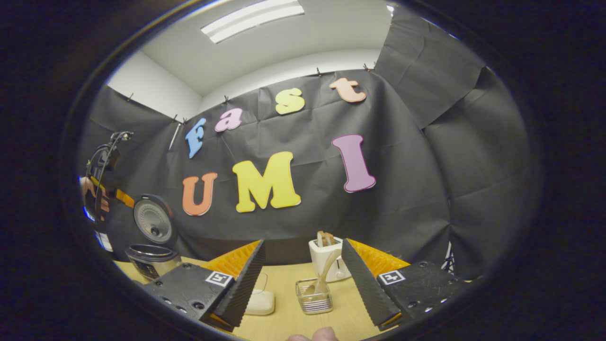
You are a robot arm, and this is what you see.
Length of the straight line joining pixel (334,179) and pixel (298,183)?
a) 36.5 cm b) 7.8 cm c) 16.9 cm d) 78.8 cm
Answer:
c
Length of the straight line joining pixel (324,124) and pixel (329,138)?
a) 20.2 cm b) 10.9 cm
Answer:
b
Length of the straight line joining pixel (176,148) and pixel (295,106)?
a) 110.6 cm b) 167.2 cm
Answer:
a
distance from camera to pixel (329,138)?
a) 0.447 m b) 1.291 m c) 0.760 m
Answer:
c
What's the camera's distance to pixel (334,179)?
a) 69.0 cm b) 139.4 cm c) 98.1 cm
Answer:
a
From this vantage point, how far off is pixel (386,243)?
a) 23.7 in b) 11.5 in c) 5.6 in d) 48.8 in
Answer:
a
